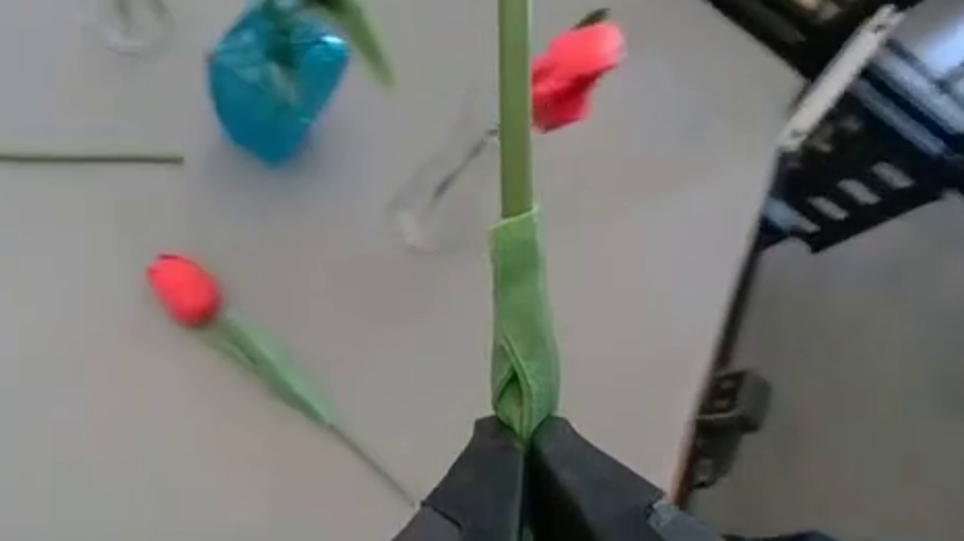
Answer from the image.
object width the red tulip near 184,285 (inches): 1.2
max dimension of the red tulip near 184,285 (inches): 1.9
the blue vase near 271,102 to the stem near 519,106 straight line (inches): 13.5
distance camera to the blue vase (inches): 15.9
